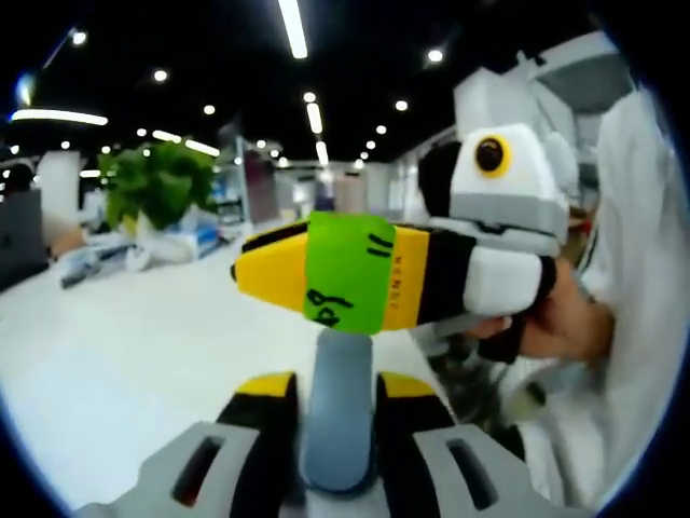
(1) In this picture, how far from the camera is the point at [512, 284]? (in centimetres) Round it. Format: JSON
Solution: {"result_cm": 7}
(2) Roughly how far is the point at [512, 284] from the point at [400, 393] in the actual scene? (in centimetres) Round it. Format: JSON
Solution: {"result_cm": 6}
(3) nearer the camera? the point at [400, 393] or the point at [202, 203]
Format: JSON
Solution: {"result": "point at [400, 393]"}
